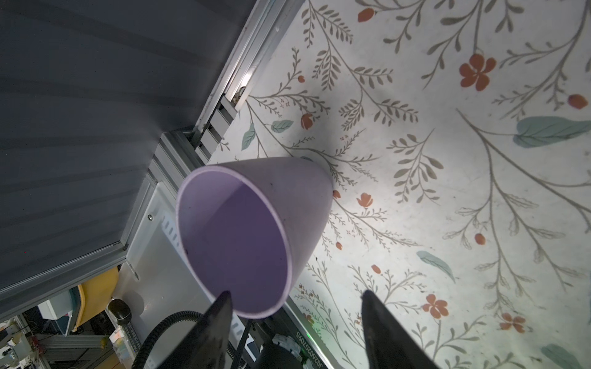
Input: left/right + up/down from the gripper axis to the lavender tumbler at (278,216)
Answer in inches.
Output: Move 0.3 inches left and 1.5 inches up.
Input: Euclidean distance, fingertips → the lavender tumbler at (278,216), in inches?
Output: I'd put it at 1.6 inches.
